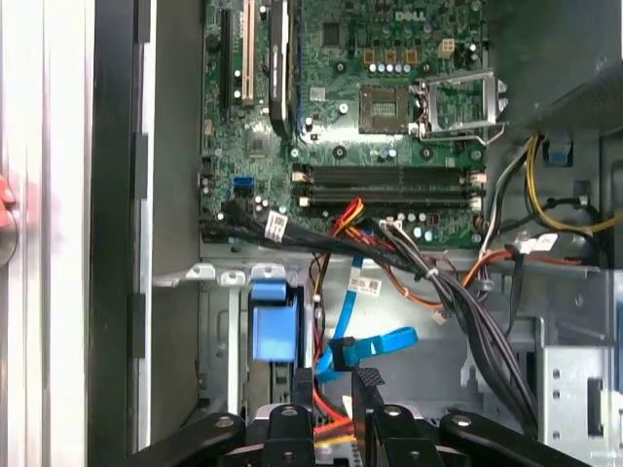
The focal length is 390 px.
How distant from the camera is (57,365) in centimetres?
35.8

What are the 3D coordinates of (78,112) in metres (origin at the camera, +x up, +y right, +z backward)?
(0.118, -0.216, -0.359)

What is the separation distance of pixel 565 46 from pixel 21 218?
45.7 centimetres

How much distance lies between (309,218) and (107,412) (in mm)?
207

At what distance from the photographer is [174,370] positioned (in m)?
0.276

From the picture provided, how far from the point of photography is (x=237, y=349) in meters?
0.196

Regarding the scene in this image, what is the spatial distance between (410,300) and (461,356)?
0.069 metres

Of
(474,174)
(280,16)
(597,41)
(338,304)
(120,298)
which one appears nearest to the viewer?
(120,298)

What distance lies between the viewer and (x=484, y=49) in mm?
338

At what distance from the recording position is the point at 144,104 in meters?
0.186

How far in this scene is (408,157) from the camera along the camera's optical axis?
33.5 cm

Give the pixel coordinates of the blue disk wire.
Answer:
(382, 342)

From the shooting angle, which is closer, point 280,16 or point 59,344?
point 280,16

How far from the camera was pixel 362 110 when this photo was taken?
13.19 inches

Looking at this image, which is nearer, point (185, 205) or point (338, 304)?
point (185, 205)

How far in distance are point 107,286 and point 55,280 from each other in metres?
0.232

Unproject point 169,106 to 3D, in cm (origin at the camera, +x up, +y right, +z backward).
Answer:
(8.4, -8.9, -24.7)

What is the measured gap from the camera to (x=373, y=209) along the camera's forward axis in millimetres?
328
